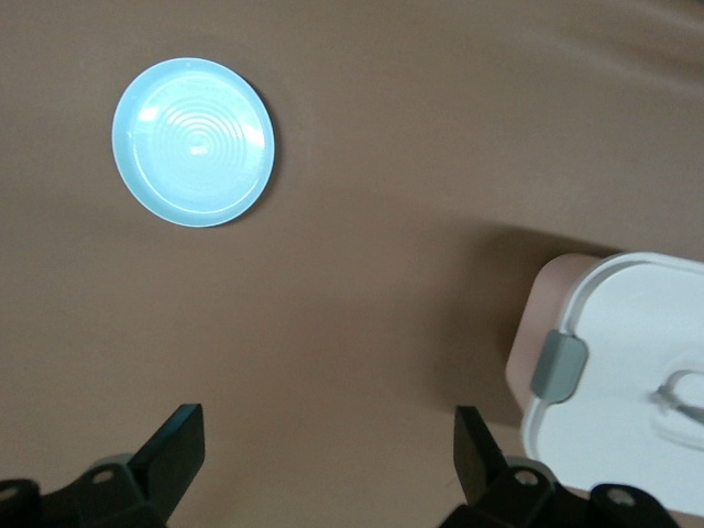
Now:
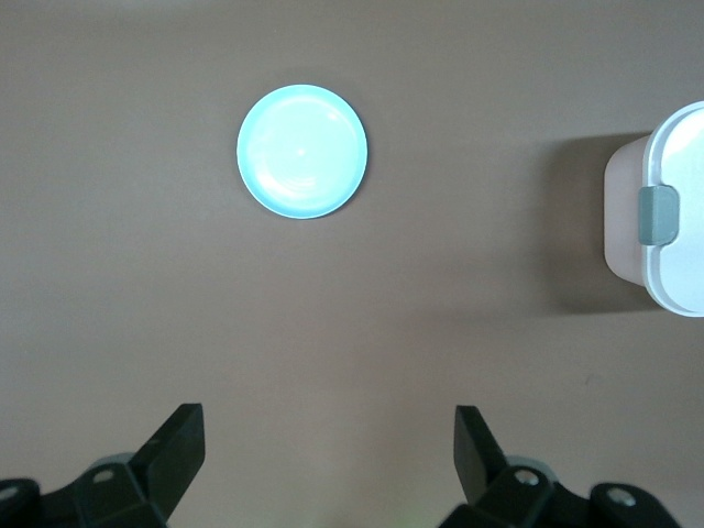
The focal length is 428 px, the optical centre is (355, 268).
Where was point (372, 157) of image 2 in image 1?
[278, 174]
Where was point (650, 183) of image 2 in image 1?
[563, 328]
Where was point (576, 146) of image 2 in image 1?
[517, 234]
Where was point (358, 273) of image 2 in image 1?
[229, 302]
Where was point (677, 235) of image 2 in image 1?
[570, 397]
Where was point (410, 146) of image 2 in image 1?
[326, 176]
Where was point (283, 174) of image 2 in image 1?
[166, 164]
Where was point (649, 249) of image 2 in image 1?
[537, 401]
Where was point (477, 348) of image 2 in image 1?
[343, 419]
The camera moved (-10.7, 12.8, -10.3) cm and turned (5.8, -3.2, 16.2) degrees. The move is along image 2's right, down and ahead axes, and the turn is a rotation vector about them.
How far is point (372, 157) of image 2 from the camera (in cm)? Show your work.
In image 1: (278, 174)
Lens distortion: small
Corrected for the turn = (278, 174) rotated by (-5.8, 3.2, -16.2) degrees = (287, 240)
Parallax in x = 287 − 372 = -85 px
Pixels from centre = 287 − 355 = -68 px
Depth = (focal length × move right − pixels from centre × move ahead) / parallax = (428 × (-10.7) − (-68) × (-10.3)) / (-85) = (-4579.6 − 700.4) / (-85) = -5280 / (-85) = 62.1 cm
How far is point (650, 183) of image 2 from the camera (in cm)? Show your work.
In image 1: (563, 328)
Lens distortion: small
Corrected for the turn = (563, 328) rotated by (-5.8, 3.2, -16.2) degrees = (611, 308)
Parallax in y = 308 − 183 = 125 px
Pixels from centre = 308 − 268 = 40 px
Depth = (focal length × move down − pixels from centre × move ahead) / parallax = (428 × 12.8 − 40 × (-10.3)) / 125 = (5478.4 − (-412)) / 125 = 5890.4 / 125 = 47.1 cm
